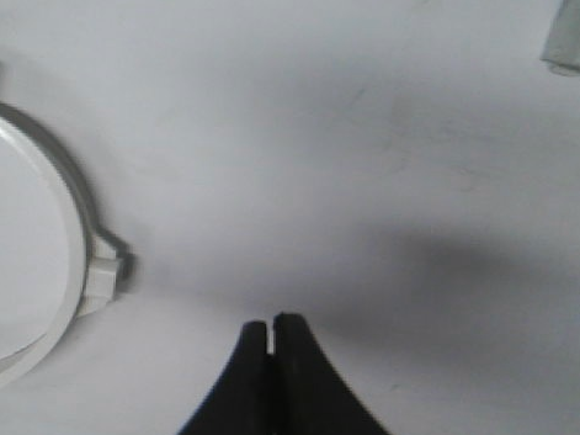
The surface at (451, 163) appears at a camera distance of 254 mm.
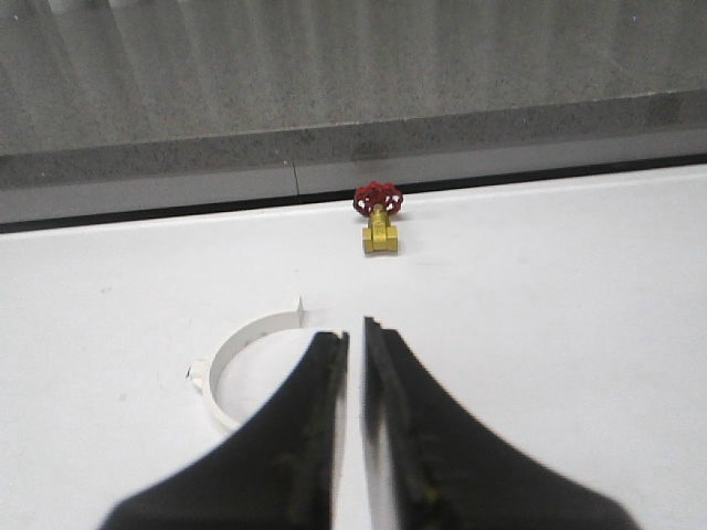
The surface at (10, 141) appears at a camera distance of 588 mm.
